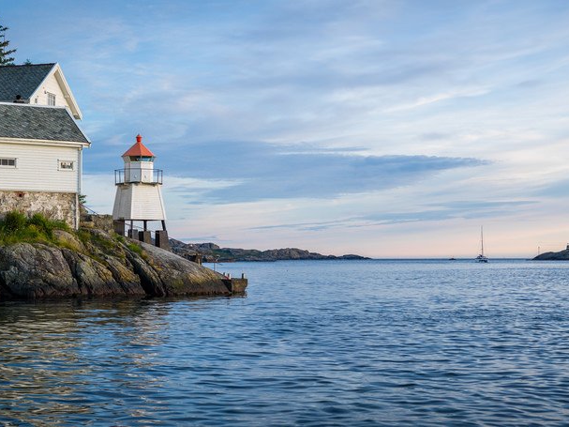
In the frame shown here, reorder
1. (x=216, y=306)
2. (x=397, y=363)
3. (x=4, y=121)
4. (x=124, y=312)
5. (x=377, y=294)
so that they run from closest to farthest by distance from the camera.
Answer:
(x=397, y=363)
(x=124, y=312)
(x=216, y=306)
(x=4, y=121)
(x=377, y=294)

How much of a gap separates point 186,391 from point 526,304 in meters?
34.5

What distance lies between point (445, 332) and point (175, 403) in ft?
54.2

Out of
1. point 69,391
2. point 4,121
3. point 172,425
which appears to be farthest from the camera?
point 4,121

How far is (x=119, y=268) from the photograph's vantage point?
4612cm

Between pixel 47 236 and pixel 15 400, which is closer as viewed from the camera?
pixel 15 400

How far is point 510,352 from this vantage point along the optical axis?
929 inches

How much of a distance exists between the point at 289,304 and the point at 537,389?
30880 millimetres

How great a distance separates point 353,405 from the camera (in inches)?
608

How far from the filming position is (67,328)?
92.9 feet

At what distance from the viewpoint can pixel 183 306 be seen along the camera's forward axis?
4059 centimetres

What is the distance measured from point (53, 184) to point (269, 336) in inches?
1044

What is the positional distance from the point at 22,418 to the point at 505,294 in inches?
1991

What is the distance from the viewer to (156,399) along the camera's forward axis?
1599cm

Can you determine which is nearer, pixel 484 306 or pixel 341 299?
pixel 484 306

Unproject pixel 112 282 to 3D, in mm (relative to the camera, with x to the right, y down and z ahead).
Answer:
(-10219, 4139, 45277)

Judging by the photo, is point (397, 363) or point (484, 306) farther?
point (484, 306)

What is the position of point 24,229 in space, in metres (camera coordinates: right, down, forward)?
(-15.42, 0.95, 45.25)

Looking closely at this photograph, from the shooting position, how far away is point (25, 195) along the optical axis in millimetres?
48753

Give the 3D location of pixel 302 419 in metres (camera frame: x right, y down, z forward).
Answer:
(0.34, 3.87, 14.23)

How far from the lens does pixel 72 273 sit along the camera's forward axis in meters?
43.9

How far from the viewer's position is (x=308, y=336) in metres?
28.4

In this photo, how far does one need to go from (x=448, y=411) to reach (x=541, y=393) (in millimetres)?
3021
